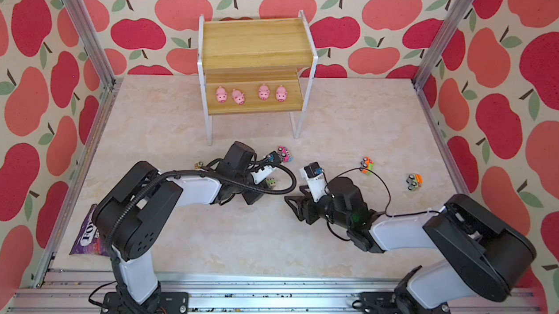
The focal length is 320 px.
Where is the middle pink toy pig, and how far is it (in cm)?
(238, 97), 93.6 cm
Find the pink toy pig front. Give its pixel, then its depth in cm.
(281, 93), 95.0 cm
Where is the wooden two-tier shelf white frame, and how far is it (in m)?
(247, 66), 0.802 m
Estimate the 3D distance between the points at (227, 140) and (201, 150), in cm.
9.0
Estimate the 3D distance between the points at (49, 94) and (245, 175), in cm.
59.4
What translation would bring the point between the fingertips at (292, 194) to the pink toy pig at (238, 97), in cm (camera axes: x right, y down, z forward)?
-15.2, -27.3, 2.8
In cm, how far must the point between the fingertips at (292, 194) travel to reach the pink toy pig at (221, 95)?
34.7
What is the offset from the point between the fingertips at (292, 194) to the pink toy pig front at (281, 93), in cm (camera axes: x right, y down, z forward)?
-2.8, -28.6, 4.3
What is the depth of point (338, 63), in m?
1.23
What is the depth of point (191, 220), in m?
0.90
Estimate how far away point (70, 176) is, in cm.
101.6
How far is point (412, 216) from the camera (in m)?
0.57
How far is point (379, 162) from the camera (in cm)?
100.5
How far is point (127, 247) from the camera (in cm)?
47.6
